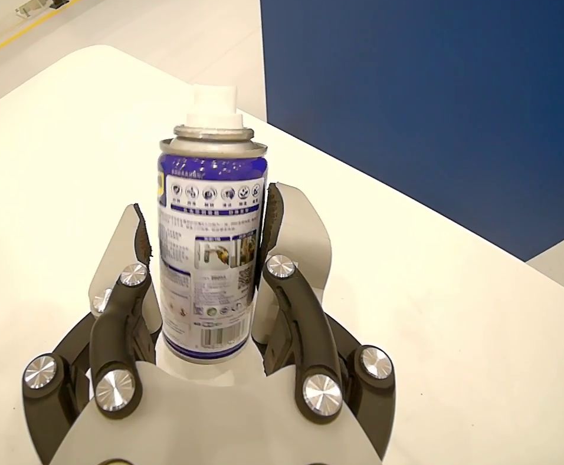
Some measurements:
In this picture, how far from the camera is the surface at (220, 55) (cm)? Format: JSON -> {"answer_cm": 132.2}
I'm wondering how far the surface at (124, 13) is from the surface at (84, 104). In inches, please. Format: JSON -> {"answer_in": 81.3}
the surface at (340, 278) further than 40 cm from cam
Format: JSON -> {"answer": false}
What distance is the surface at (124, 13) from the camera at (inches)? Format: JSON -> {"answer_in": 62.1}
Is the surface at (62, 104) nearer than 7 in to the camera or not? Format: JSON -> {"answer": false}
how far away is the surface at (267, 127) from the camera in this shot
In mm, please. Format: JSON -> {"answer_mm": 228}
